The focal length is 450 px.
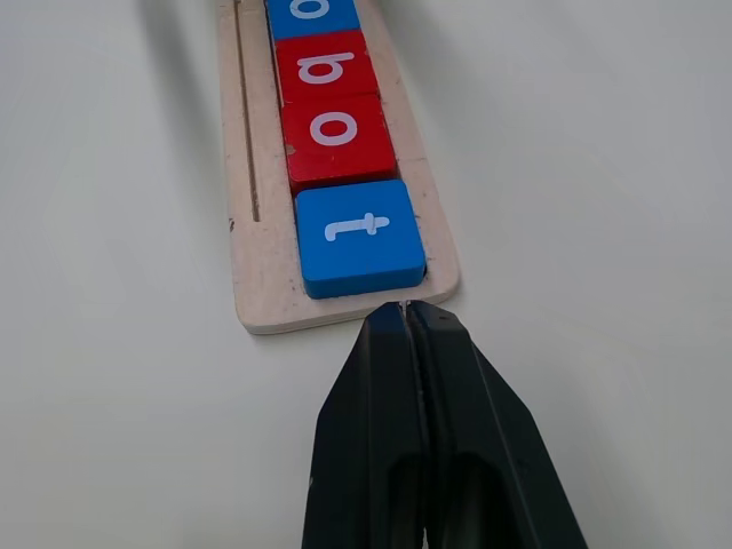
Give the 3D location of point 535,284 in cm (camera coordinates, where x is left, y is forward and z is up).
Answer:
(-4.8, 12.2, -0.3)

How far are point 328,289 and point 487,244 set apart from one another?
4.8cm

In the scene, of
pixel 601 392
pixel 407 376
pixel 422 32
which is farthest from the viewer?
pixel 422 32

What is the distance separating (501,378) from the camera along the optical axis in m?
0.07

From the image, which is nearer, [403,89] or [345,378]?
[345,378]

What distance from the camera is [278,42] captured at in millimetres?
148

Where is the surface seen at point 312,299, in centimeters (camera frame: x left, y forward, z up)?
(1.2, 11.3, -0.6)

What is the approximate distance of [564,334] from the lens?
4.57 inches

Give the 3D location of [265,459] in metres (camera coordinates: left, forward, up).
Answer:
(0.022, 0.103, -0.043)

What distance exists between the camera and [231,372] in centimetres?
11.1

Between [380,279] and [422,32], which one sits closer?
[380,279]

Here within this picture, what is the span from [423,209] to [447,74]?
0.216 ft

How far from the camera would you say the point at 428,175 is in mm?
129

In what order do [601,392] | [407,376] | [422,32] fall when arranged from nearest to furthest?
[407,376] → [601,392] → [422,32]

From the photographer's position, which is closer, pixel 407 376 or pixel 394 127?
pixel 407 376

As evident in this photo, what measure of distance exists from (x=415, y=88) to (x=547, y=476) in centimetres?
13.3

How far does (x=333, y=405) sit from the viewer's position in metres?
0.07

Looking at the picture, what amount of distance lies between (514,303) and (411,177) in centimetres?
4.5

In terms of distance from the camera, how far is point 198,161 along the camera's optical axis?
0.455 ft

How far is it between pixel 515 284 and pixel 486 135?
53 millimetres

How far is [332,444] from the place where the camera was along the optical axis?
2.51 inches

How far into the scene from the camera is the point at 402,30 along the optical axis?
0.17 m

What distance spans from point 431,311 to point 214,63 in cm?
12.6
